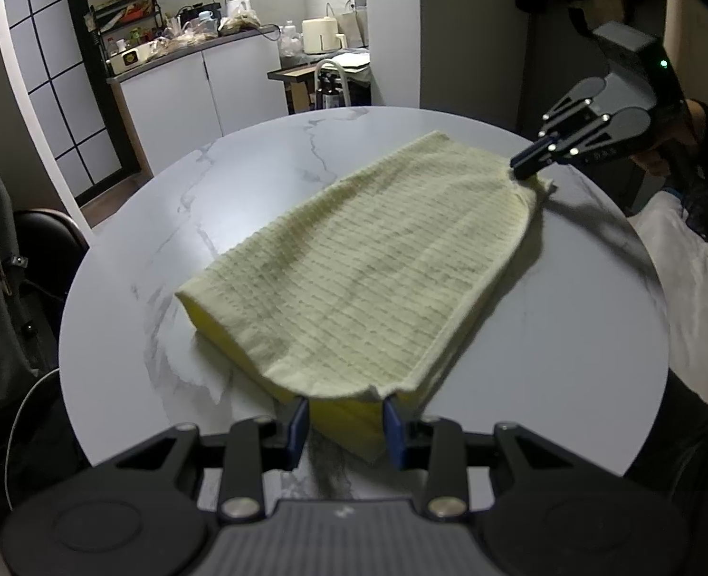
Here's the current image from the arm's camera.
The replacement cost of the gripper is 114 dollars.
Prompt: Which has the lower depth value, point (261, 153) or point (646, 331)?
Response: Point (646, 331)

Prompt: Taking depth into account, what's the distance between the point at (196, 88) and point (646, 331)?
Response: 199.4 cm

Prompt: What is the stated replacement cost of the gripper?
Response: 114 dollars.

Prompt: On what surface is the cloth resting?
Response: A round, white, marble-patterned table.

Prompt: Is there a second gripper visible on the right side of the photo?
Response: Yes, there is.

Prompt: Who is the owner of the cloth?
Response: The photo cannot show who owns it.

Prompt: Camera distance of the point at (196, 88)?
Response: 154.1 cm

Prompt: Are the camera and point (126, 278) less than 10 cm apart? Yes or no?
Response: No

